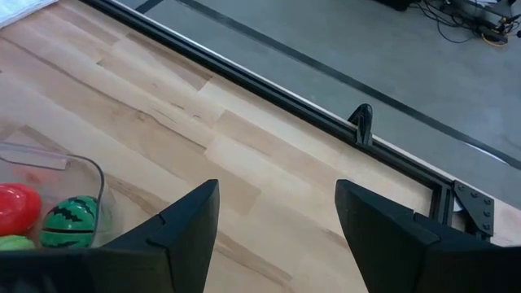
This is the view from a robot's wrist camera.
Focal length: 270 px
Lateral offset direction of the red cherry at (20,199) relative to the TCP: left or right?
Left
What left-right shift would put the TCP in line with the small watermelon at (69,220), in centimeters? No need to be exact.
19 centimeters left
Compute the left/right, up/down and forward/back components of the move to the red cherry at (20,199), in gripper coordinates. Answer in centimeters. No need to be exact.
26 centimeters left, 9 centimeters down, 14 centimeters forward
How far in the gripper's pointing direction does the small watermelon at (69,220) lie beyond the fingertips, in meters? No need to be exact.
0.11 meters
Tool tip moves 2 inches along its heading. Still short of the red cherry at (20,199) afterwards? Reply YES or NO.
YES
